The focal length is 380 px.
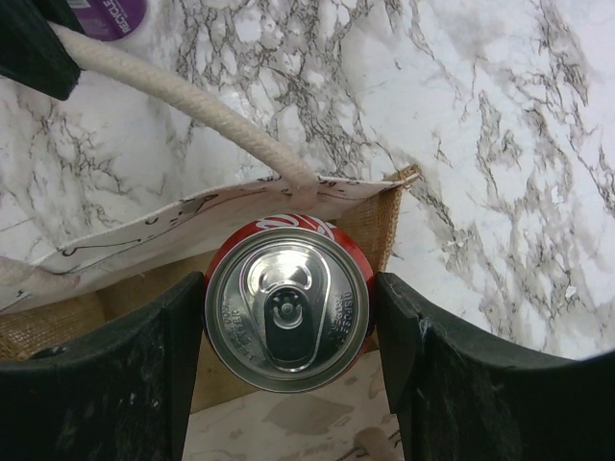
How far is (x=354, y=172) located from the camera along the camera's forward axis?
31.5cm

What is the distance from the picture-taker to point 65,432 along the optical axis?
2.37 inches

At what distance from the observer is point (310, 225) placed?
0.424ft

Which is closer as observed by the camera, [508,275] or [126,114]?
[126,114]

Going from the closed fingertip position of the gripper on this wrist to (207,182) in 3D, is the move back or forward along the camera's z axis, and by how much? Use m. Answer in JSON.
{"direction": "forward", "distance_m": 0.154}

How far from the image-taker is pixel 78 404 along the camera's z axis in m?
0.06

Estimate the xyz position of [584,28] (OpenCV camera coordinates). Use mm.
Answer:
(252, -187, 343)

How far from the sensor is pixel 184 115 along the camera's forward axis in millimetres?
303

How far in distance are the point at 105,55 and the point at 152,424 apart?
0.362 ft

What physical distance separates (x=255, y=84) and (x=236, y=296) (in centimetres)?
23.6

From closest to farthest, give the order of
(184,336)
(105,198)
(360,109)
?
(184,336), (105,198), (360,109)

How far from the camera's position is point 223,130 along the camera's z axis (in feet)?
0.44

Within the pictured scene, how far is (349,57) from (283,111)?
0.243ft

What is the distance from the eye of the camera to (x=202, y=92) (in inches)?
5.04

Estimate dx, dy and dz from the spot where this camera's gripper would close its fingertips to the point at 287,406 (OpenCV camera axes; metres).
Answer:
(-0.010, 0.121, 0.152)

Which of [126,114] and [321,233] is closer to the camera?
[321,233]

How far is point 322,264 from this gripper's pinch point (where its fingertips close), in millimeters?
28

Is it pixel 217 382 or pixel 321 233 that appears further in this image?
pixel 217 382

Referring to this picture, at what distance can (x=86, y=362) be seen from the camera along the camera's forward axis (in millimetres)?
66

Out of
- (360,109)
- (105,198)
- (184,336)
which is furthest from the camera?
(360,109)

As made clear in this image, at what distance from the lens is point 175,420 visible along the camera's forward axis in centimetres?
10.4

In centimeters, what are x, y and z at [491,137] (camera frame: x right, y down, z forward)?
(15.9, -8.3, 32.9)

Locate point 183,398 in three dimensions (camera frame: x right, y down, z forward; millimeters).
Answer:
(-38, 49, 112)

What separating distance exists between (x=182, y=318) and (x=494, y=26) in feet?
1.20

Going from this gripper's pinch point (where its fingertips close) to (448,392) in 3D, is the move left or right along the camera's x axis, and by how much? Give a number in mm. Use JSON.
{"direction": "right", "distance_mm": 33}

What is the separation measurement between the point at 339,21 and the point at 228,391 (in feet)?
1.04

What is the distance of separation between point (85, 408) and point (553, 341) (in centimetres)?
37.1
